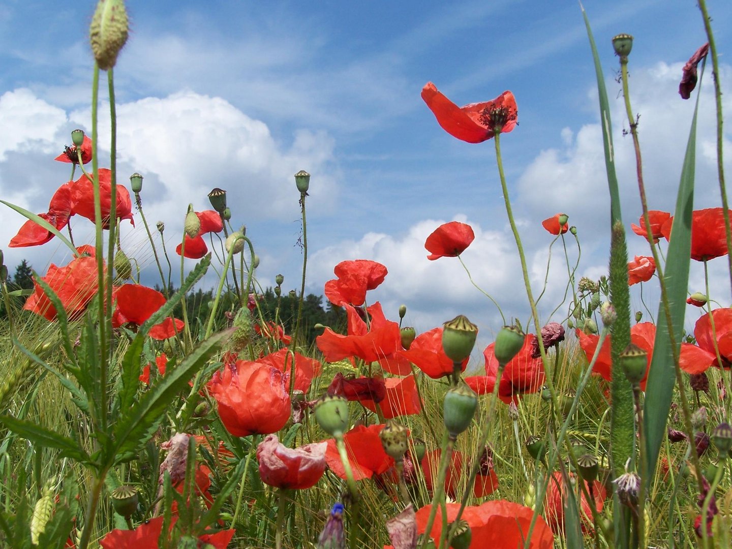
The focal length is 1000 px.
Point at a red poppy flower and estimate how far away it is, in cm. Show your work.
Pixel: (472, 115)
Opposite edges: (427, 105), (515, 121)
Span in pixels = sqrt((515 - 427)^2 + (121 - 105)^2) = 89 px
True span ≈ 4.8 cm
Depth = focal length * true span / span in pixels = 1000 * 4.8 / 89 = 53.9 cm
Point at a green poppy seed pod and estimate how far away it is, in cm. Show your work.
Pixel: (459, 408)
Opposite edges: (452, 437), (465, 383)
Span in pixels = sqrt((465 - 452)^2 + (437 - 383)^2) = 56 px
True span ≈ 2.0 cm
Depth = focal length * true span / span in pixels = 1000 * 2.0 / 56 = 35.7 cm
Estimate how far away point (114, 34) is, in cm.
34.1
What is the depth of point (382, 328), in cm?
56.7
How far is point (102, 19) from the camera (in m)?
0.341
